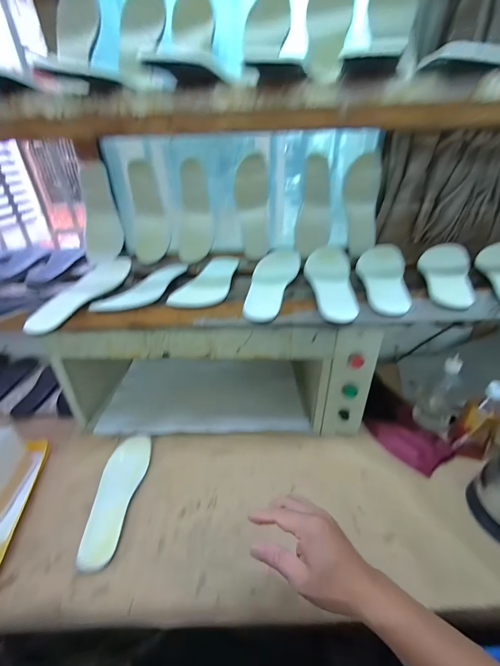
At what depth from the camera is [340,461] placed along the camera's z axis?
63.3cm

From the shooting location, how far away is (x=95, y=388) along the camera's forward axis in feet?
2.391

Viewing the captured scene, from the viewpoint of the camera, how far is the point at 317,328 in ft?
1.792

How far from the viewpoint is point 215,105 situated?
0.365 metres

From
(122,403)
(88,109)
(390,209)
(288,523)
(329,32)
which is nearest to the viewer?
(288,523)

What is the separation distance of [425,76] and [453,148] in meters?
0.341

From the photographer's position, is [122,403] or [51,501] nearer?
[51,501]

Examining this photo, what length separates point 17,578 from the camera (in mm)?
470

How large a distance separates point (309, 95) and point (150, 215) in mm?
456

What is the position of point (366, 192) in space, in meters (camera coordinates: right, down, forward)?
(0.275, -0.331, 0.688)

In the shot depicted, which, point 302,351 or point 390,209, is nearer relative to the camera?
point 302,351

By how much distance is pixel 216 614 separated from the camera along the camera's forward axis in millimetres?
434

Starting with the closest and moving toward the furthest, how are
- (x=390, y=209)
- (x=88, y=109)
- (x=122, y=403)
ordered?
(x=88, y=109) → (x=390, y=209) → (x=122, y=403)

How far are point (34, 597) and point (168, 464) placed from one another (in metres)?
0.266

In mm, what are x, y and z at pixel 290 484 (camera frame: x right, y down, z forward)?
(83, 310, 598)

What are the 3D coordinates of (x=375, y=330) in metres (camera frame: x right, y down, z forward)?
(0.234, -0.004, 0.545)

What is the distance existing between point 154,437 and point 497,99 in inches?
32.09

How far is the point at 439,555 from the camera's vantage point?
1.766 ft

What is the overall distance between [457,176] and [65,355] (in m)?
0.932

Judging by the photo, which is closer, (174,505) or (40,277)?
(174,505)

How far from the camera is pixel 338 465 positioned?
2.051ft

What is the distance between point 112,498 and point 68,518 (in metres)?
0.087

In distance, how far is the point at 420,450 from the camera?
619 mm
